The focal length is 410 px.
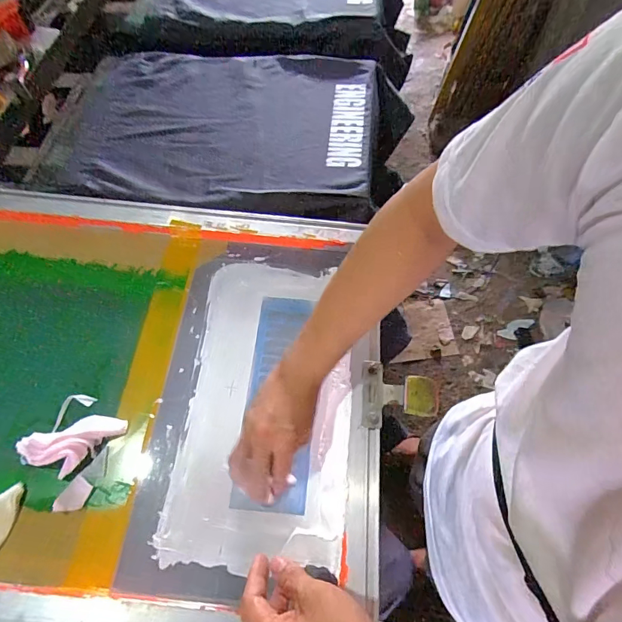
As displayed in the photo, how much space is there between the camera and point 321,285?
24.42 inches

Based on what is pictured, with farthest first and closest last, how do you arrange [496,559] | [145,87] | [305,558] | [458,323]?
[458,323] > [145,87] > [305,558] > [496,559]

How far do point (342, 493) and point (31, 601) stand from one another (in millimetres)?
326

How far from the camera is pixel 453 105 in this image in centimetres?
222.1

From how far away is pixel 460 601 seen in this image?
445 millimetres

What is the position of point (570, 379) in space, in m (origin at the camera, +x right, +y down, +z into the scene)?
(0.162, 0.043, 0.258)

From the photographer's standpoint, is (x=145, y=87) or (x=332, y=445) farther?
(x=145, y=87)

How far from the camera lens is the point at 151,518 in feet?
1.53

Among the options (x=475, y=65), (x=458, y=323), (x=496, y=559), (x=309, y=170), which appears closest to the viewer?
(x=496, y=559)

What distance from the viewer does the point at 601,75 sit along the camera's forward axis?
0.20 m

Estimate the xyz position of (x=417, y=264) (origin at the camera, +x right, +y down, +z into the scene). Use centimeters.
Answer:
(11.1, -4.8, 43.2)

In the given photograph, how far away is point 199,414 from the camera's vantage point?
51.8 cm

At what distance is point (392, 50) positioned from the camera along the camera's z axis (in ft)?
3.48

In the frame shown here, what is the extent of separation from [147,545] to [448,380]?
4.024 ft

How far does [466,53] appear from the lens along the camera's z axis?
6.787ft

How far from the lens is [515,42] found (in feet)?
6.91

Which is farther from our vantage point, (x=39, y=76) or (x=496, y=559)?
(x=39, y=76)

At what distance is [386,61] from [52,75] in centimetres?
78.7

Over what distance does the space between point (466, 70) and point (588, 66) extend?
7.552ft

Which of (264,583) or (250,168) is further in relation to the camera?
(250,168)

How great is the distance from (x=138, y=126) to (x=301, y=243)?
0.43 m

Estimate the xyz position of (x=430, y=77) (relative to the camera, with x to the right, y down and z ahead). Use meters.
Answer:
(0.691, -1.346, 2.389)

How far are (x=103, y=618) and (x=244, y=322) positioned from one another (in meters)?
0.35
